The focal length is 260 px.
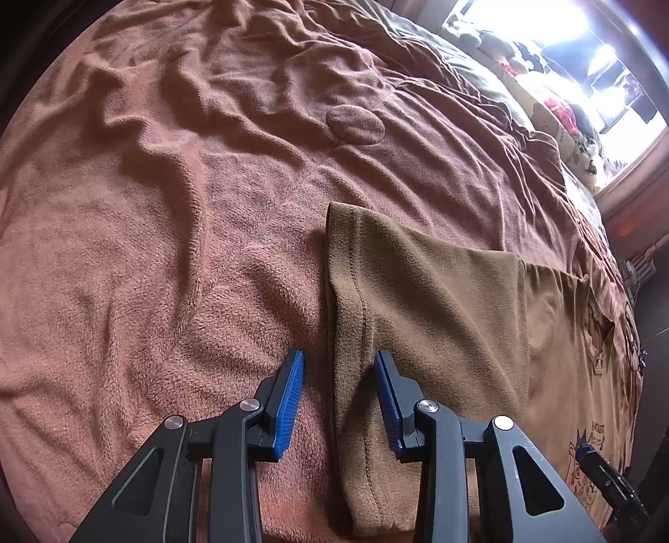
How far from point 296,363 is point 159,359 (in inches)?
2.36

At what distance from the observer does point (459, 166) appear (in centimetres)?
21.5

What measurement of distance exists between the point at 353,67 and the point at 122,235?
0.280 metres

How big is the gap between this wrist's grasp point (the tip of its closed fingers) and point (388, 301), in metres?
0.040

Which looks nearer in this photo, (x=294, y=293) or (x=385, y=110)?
(x=294, y=293)

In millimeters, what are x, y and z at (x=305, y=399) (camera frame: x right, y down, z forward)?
(-13, 46, 101)

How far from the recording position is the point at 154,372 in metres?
0.084

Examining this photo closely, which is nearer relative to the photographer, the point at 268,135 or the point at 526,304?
the point at 268,135

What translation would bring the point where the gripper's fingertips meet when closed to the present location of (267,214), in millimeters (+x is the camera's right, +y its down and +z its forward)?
(-40, -78, 10)

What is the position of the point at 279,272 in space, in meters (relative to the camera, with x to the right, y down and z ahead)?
(-0.028, -0.009, 0.125)

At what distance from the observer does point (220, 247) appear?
0.395ft

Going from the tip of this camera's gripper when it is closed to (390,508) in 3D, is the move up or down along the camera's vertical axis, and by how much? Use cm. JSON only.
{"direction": "down", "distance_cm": 6.8}

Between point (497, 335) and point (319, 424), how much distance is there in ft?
0.443

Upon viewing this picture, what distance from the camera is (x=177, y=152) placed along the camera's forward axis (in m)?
0.121

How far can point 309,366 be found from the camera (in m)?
0.109

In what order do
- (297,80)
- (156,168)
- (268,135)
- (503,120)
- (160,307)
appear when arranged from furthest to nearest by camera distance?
(503,120) > (297,80) > (268,135) > (156,168) > (160,307)

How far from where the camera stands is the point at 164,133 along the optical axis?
13.3 cm

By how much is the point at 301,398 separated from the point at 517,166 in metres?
0.381

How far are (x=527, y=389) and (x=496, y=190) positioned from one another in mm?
201

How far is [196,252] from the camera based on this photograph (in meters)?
0.109

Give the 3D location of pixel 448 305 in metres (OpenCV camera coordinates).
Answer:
(0.064, 0.009, 0.139)

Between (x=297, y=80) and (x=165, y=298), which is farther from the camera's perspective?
(x=297, y=80)

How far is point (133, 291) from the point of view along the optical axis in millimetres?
92

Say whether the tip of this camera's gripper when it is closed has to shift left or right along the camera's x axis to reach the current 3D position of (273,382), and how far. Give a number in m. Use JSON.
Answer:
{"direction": "left", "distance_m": 0.024}

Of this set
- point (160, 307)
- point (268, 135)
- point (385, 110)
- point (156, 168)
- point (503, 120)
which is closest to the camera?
point (160, 307)

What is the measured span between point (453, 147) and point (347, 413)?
0.264m

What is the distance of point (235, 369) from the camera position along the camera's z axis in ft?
0.318
